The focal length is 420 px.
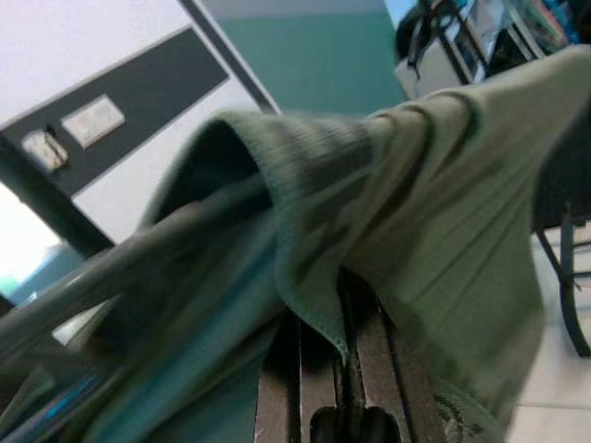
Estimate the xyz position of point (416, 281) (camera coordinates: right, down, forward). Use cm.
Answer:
(3.4, 1.7, 11.7)

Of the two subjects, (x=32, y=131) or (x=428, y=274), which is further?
(x=32, y=131)

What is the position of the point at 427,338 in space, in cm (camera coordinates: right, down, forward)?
(4.0, 3.5, 12.6)

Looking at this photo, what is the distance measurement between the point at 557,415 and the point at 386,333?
100.7 centimetres

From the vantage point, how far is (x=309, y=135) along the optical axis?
0.073m

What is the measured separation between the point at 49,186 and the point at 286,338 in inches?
40.69

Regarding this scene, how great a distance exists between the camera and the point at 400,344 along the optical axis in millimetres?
78

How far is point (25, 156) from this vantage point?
923mm

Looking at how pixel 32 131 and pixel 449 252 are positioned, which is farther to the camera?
pixel 32 131

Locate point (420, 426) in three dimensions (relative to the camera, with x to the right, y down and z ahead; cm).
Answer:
(2.0, 3.2, 6.5)

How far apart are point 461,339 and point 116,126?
1.087 meters

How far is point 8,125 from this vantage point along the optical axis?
0.916 m

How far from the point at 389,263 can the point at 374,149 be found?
38 mm

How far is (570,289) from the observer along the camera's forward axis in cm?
91.6

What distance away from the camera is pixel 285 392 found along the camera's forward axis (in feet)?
0.233

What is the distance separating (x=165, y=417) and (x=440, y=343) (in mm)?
84

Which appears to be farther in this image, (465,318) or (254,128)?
(465,318)

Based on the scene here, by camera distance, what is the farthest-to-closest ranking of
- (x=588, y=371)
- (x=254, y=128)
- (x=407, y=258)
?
(x=588, y=371)
(x=407, y=258)
(x=254, y=128)

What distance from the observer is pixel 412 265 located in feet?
0.378

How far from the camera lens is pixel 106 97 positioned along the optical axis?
105.1 cm

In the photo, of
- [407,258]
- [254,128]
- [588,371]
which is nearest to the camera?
[254,128]

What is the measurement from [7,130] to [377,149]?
107.2 centimetres

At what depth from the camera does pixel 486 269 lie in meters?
0.132
